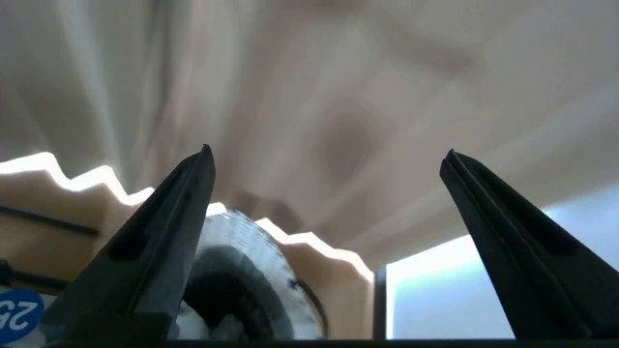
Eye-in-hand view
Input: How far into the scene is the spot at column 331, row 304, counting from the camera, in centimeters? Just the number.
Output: 119.1
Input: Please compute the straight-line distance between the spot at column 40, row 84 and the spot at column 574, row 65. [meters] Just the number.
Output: 0.964
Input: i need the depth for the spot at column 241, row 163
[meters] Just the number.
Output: 0.832
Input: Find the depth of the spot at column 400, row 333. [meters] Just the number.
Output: 1.048
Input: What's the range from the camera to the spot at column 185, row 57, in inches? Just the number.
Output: 20.9
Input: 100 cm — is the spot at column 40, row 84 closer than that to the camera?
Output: Yes.
